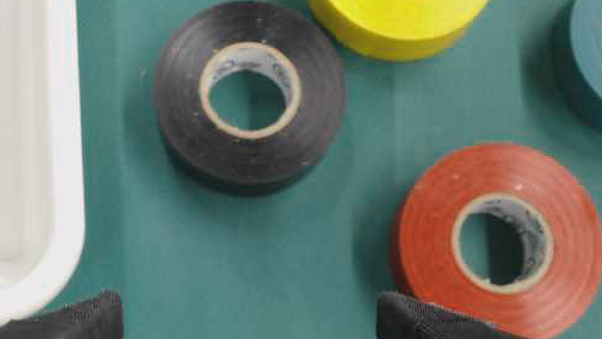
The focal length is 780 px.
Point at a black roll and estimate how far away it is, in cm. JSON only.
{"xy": [258, 37], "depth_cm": 28.6}
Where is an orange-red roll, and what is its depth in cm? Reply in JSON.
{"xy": [511, 182], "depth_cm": 28.2}
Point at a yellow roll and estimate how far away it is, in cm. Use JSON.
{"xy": [391, 25], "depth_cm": 29.0}
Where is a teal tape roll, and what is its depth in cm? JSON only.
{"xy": [594, 31], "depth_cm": 29.7}
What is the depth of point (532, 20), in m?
0.315
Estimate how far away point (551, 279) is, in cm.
27.6
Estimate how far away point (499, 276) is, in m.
0.294
